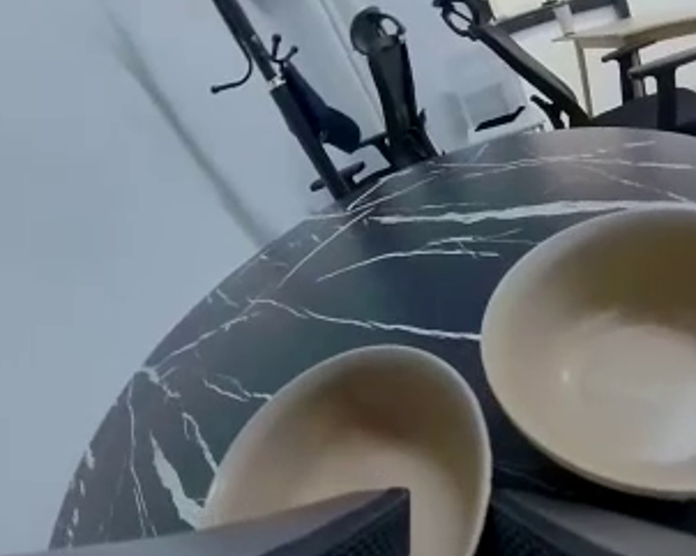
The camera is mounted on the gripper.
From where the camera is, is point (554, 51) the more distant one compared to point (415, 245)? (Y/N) Y
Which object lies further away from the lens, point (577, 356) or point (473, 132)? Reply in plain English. Checking point (577, 356) against point (473, 132), the farther from the camera turns out to be point (473, 132).
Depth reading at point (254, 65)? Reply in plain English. Point (254, 65) lies at roughly 88 cm from the camera.
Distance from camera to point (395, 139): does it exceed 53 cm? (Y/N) Y
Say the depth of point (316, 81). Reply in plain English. The camera is separated from point (316, 81) by 193 cm.
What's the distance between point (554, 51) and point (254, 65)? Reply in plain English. The vector from point (554, 51) to point (254, 65) has a length of 205 cm.
